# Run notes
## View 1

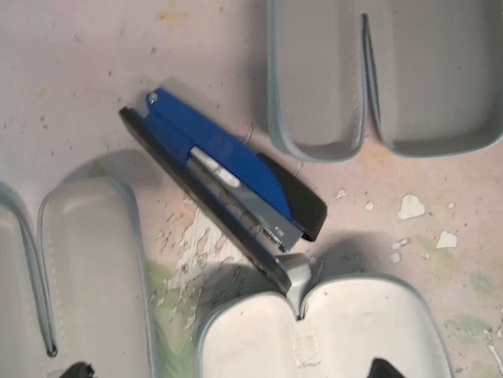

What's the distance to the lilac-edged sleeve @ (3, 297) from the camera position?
Approximately 22.3 cm.
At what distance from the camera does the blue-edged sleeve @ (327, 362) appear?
24.7 cm from the camera.
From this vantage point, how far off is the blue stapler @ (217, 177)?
The camera is 22.3 cm from the blue stapler @ (217, 177).
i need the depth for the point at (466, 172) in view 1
I'd say 26.3 cm.
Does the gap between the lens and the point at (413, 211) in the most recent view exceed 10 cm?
yes
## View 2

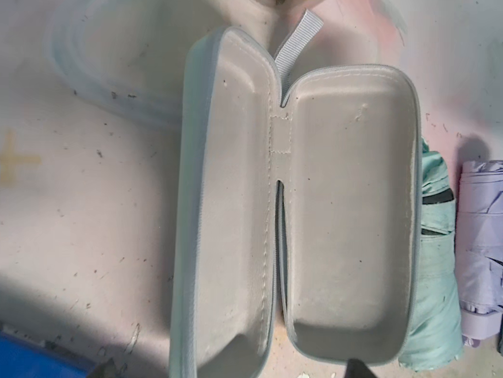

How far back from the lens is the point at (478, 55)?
About 34.8 cm from the camera.
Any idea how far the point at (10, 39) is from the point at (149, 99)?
6.5 cm
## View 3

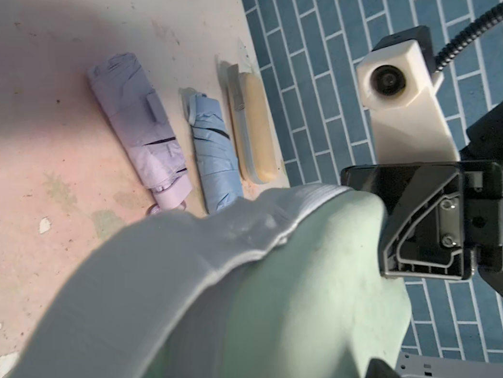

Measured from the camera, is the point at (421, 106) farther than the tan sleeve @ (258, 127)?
no
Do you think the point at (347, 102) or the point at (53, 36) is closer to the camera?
The point at (53, 36), by the look of it.
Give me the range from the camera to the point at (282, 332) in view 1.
24.3 cm.
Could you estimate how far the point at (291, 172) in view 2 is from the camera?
Around 22.1 cm.
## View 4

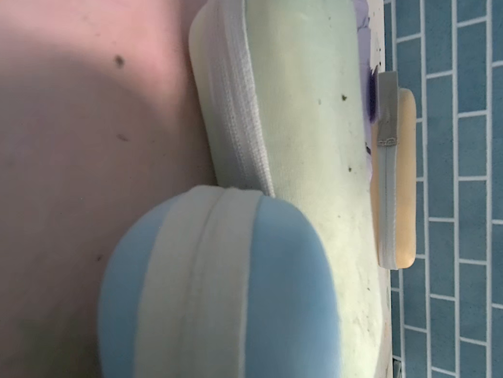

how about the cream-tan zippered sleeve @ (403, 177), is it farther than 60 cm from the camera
no
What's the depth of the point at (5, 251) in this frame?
Its depth is about 6.2 cm.
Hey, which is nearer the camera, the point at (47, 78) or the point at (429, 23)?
Pretty sure it's the point at (47, 78).
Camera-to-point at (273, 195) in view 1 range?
The camera is 22.4 cm from the point at (273, 195) in view 1.
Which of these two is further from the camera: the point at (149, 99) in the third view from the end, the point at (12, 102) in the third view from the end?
That would be the point at (149, 99) in the third view from the end.
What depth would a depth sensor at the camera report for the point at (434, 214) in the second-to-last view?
Depth: 19.1 cm.
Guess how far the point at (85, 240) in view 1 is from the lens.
Estimated at 22.7 cm.
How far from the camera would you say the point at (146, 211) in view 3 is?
I'd say 34.6 cm.
